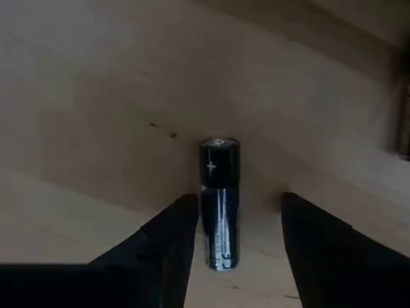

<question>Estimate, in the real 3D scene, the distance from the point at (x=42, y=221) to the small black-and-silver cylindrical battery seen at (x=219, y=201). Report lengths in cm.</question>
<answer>6.6 centimeters</answer>
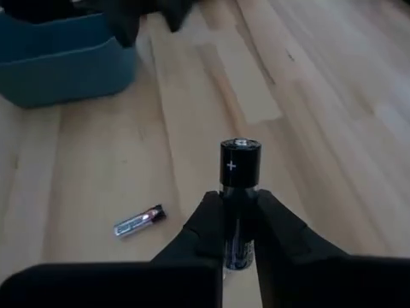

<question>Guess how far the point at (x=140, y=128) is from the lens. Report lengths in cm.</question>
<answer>33.8 centimeters</answer>
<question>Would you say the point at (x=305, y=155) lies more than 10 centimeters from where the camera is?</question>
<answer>yep</answer>
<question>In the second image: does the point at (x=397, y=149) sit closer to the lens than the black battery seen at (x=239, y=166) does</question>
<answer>nope</answer>
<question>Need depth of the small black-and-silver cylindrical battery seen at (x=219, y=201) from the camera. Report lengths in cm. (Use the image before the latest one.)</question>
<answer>9.6 centimeters</answer>
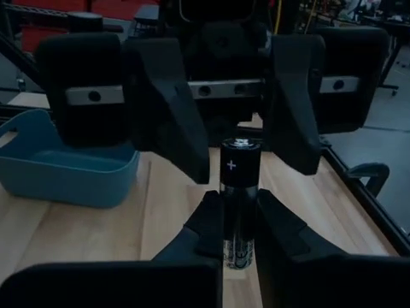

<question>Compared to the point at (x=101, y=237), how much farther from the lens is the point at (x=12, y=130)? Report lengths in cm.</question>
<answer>8.2 centimeters</answer>
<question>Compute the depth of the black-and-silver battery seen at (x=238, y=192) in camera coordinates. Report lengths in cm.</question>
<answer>9.6 centimeters</answer>
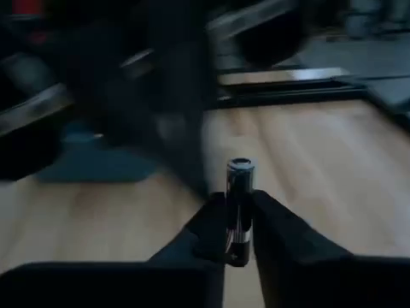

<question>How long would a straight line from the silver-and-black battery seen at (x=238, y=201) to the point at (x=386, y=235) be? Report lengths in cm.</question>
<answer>28.5 centimeters</answer>
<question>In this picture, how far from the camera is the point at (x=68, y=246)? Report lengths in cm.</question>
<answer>30.4 centimeters</answer>
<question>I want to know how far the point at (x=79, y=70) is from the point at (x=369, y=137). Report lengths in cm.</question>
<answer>47.7 centimeters</answer>
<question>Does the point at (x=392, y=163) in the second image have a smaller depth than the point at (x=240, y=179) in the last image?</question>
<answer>nope</answer>
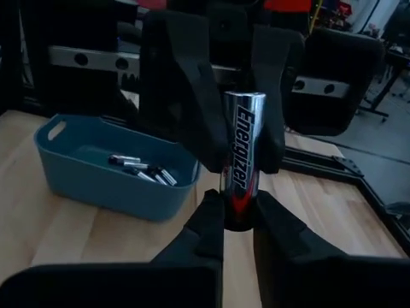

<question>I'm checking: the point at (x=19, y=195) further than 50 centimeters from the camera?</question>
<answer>nope</answer>
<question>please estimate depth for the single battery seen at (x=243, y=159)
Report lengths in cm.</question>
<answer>9.4 centimeters</answer>
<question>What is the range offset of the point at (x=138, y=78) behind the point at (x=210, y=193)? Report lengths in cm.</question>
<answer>4.9 centimeters</answer>
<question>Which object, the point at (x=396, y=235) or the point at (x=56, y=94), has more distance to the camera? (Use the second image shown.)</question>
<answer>the point at (x=56, y=94)</answer>
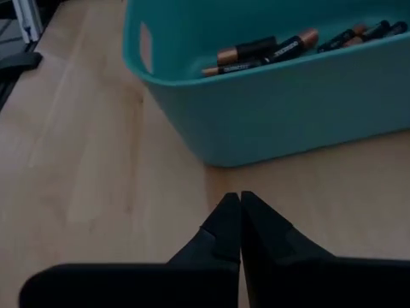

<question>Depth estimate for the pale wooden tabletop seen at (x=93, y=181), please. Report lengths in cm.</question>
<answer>19.2 centimeters</answer>
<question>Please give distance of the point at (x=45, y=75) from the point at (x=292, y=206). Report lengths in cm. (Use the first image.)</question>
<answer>9.0 centimeters</answer>
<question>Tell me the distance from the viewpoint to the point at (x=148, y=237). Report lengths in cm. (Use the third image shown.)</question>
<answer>37.7 centimeters</answer>
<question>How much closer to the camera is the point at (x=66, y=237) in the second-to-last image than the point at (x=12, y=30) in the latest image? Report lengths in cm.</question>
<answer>7.1 centimeters</answer>
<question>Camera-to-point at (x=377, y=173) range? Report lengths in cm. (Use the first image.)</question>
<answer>10.7 centimeters</answer>
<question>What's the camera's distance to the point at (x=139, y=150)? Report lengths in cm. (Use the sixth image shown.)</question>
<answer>20.1 centimeters</answer>
